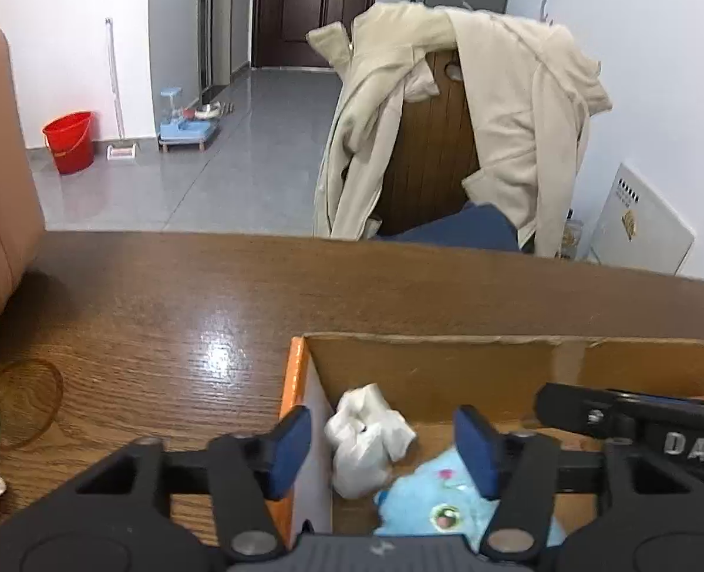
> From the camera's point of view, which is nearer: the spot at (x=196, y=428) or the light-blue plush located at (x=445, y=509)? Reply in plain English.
The light-blue plush located at (x=445, y=509) is in front.
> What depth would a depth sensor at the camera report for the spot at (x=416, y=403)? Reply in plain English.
It's 23.0 centimeters away.
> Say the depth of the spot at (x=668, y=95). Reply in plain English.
I'd estimate 88.7 centimeters.
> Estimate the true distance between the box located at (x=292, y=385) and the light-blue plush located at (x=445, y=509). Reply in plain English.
roughly 8.3 centimeters
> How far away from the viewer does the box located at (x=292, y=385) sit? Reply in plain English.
17.4 centimeters or so.
